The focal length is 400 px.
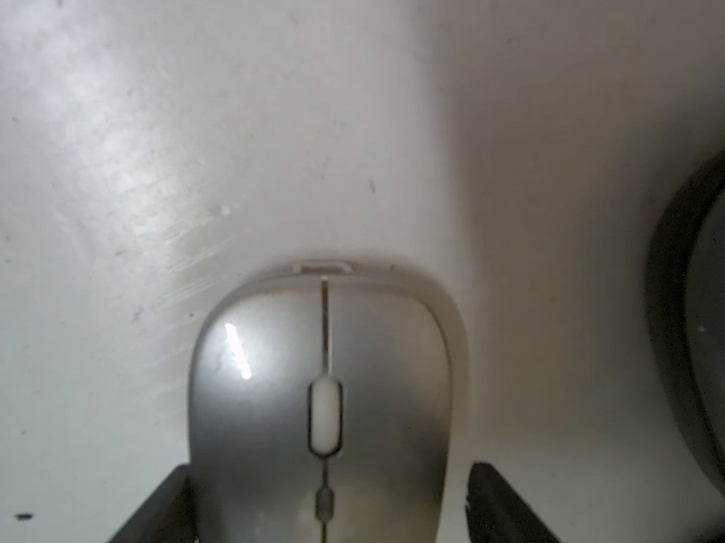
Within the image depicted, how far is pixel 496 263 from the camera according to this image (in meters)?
0.098

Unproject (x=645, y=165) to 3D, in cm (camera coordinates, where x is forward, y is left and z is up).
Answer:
(9.6, -6.2, 2.2)

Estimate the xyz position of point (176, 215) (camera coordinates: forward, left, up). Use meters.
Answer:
(0.078, 0.038, 0.011)

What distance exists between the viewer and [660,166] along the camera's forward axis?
0.097 metres

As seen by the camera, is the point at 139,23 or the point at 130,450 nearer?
the point at 139,23

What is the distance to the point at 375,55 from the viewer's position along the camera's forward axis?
75mm

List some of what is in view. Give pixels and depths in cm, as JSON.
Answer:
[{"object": "silver mouse", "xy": [319, 408], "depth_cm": 7.9}]

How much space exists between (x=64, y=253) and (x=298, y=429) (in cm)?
5.8

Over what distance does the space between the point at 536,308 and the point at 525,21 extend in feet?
0.198

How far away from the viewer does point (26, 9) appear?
60mm

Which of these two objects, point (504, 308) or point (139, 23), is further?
point (504, 308)

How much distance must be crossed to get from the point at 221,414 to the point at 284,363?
17 millimetres

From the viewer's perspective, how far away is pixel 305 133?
0.077 m

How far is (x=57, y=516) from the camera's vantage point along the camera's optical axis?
0.099 m

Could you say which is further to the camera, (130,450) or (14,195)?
(130,450)

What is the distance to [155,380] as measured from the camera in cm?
9.1

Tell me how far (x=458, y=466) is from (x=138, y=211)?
0.107 meters

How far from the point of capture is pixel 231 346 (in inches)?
3.06
